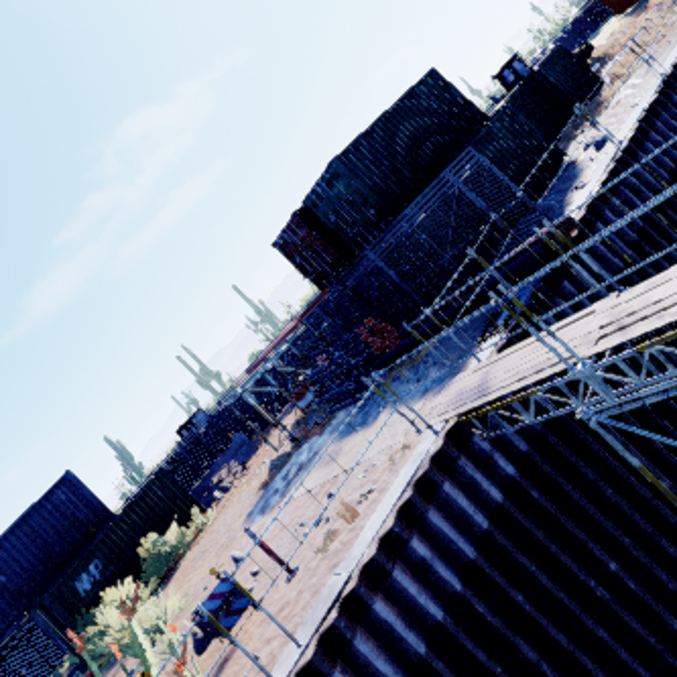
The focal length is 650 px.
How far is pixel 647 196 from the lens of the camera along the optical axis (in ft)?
49.0

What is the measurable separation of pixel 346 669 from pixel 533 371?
181 inches

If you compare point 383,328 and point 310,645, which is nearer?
point 310,645

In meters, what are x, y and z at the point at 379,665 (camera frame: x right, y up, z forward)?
(0.47, -4.08, 9.07)

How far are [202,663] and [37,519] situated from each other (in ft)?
47.2

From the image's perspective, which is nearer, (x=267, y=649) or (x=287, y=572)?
(x=267, y=649)

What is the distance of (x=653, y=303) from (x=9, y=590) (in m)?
23.0

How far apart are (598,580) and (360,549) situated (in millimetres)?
3893

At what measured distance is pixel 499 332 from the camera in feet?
40.5

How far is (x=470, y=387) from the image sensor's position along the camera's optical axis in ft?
37.1

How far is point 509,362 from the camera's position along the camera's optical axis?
10.6 m

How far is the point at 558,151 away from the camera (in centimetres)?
2007

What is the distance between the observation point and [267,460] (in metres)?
25.3

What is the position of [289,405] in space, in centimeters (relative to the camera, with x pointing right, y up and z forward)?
(-247, -301, 3202)

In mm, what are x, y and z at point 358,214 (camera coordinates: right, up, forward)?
(563, 3818, 19298)

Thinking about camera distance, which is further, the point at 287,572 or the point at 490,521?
the point at 287,572

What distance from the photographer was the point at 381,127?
19.5 meters

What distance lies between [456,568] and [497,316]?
510 cm

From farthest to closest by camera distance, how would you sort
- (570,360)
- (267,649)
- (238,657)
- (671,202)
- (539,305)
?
(671,202) → (539,305) → (238,657) → (267,649) → (570,360)

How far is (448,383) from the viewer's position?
12.6m

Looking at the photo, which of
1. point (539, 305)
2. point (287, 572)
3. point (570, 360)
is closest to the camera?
point (570, 360)

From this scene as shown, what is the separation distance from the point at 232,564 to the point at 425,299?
28.8 feet

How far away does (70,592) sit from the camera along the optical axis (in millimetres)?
23110
